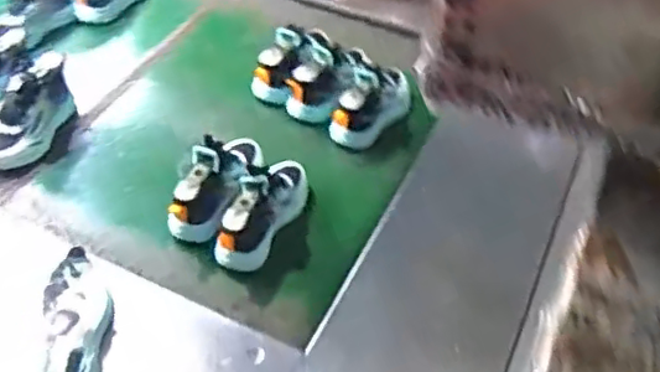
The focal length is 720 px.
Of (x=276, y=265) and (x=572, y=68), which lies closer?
(x=572, y=68)

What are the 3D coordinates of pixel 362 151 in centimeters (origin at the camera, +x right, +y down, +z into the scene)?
(5.7, -6.2, 128.4)

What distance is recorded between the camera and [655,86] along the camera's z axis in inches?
22.23

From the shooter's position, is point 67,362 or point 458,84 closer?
point 458,84

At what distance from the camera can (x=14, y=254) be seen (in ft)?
3.508

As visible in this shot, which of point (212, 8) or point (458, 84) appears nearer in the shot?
point (458, 84)

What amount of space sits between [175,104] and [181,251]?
1.206 ft

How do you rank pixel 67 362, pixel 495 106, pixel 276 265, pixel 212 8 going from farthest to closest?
pixel 212 8 > pixel 276 265 > pixel 67 362 > pixel 495 106

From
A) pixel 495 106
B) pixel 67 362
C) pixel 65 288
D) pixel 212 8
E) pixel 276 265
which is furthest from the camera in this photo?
pixel 212 8

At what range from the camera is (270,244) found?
3.580 feet

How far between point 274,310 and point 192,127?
446mm

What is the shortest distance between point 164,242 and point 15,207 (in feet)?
0.817

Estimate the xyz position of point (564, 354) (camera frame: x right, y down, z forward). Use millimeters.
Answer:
(158, 113, 496)

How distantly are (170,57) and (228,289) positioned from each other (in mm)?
586

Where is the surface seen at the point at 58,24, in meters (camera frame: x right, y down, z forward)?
(-0.555, -0.332, 1.469)

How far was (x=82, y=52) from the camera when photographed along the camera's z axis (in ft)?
4.662

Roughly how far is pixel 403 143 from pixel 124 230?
0.500m

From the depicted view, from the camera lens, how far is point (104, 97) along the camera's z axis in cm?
135.3

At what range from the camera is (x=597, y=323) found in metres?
0.510

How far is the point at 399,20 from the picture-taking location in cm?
157.6

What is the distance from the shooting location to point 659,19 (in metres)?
0.835

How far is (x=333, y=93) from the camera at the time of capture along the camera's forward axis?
4.256 ft

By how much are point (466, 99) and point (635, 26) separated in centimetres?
33.8
